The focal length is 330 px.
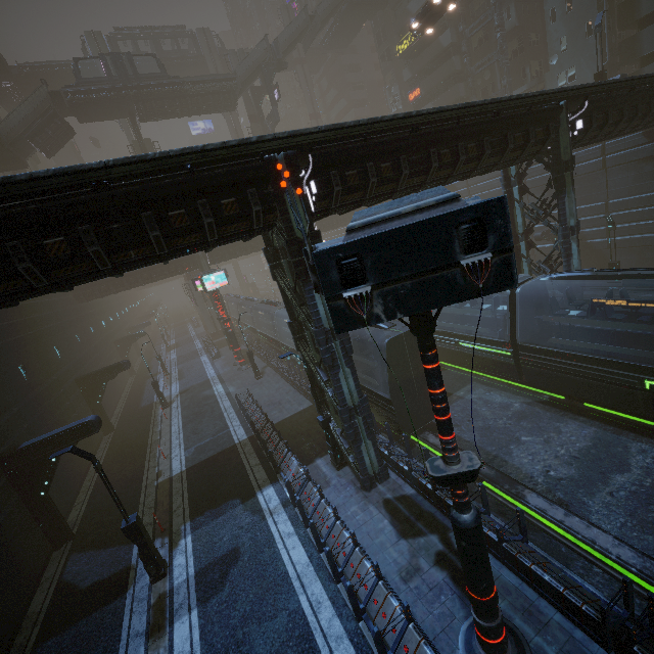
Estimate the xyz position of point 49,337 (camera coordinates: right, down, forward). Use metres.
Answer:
(-19.42, 0.75, 22.89)

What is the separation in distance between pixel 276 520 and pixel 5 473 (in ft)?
36.9

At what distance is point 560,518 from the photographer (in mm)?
9812

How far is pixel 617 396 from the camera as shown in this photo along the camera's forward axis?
12.6 m

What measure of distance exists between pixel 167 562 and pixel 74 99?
43.2 meters

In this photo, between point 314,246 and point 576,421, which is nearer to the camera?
point 314,246

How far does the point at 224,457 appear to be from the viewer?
17578mm

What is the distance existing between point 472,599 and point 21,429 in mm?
19814

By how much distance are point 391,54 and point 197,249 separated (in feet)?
190

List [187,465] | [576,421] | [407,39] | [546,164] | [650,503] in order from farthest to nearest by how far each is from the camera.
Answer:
[407,39] → [187,465] → [546,164] → [576,421] → [650,503]

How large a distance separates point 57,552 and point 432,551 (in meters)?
15.9

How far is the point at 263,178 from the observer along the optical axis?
8.95m

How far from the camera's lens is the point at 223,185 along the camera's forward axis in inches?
335

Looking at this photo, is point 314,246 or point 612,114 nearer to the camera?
point 314,246

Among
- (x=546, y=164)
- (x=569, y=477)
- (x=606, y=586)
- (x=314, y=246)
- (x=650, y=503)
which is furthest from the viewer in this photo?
(x=546, y=164)

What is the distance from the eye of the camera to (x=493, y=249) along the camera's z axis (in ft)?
14.2

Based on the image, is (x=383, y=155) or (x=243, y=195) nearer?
(x=243, y=195)

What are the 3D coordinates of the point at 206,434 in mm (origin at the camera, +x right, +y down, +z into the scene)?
(-7562, 6790, 20594)

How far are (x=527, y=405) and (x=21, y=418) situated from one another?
25.0m

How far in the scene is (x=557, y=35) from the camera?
33.5 meters

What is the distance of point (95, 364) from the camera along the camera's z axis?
98.8 feet

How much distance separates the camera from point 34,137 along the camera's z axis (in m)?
33.0

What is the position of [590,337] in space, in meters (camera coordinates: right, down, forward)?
(12.12, 0.49, 15.06)
